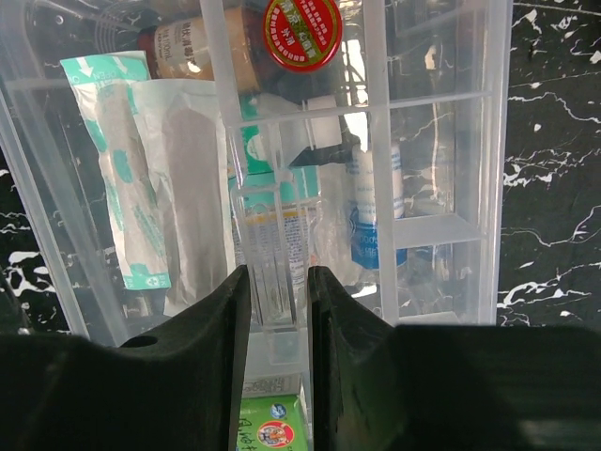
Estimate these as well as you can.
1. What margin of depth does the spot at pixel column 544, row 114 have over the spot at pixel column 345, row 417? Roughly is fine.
about 7 in
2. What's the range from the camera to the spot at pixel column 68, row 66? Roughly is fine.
about 5 in
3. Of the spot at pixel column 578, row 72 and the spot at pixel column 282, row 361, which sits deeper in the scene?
the spot at pixel column 578, row 72
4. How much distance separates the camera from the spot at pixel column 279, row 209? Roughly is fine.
about 5 in
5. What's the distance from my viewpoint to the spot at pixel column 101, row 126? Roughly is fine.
about 5 in
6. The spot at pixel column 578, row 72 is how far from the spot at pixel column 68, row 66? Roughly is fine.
about 11 in
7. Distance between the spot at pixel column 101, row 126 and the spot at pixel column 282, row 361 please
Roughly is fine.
about 4 in
